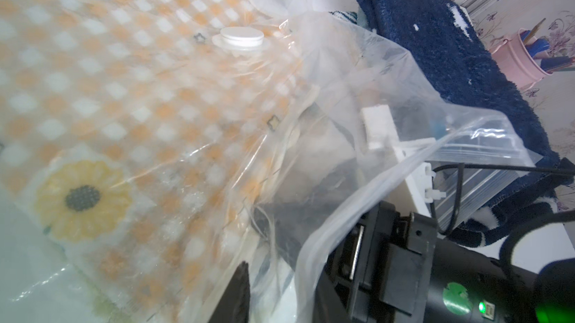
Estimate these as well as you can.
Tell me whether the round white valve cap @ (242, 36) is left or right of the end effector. left
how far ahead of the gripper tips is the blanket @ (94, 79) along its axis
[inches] 4.8 inches
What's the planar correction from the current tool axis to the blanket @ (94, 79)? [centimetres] left 14.7 centimetres / up 4.5 centimetres
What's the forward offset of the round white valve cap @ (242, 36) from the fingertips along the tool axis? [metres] 0.215 metres
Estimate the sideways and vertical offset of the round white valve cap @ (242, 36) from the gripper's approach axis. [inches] left 1.7 inches / up 2.6 inches
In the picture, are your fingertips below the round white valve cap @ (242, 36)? yes
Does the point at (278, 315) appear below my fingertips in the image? yes
